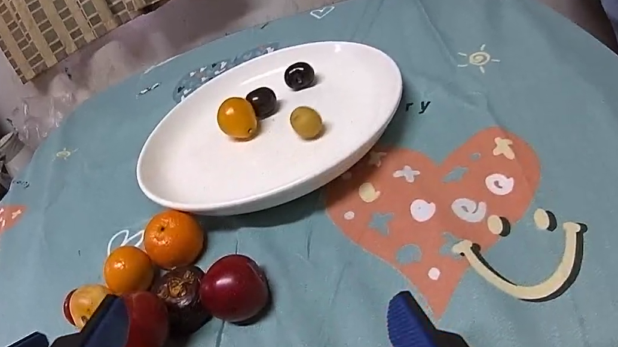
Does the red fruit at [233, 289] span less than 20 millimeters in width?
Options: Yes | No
No
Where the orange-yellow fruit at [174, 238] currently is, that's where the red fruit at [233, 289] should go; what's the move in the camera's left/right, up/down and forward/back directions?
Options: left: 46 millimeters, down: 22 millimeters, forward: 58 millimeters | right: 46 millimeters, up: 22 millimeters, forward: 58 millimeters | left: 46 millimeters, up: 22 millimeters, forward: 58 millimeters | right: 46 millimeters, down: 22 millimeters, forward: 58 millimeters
left: 46 millimeters, up: 22 millimeters, forward: 58 millimeters
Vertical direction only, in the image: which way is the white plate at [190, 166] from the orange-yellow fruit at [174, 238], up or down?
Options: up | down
up
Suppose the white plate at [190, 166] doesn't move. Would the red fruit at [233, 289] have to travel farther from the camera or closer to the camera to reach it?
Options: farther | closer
farther
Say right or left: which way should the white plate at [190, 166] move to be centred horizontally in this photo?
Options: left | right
right
